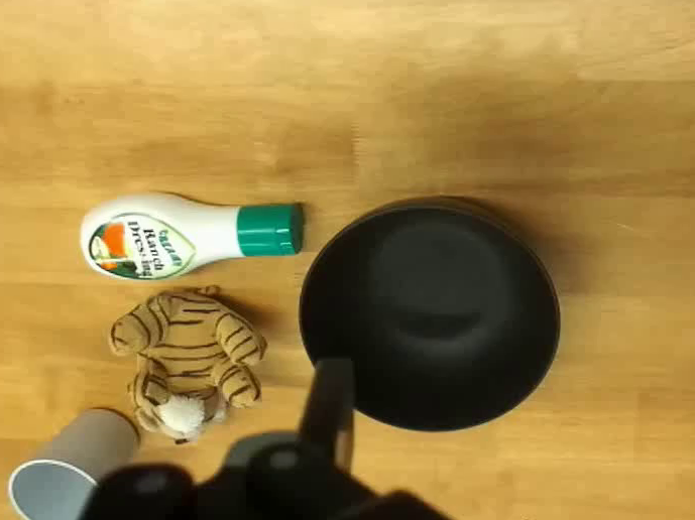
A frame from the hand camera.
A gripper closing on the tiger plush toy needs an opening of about 9.2 centimetres.
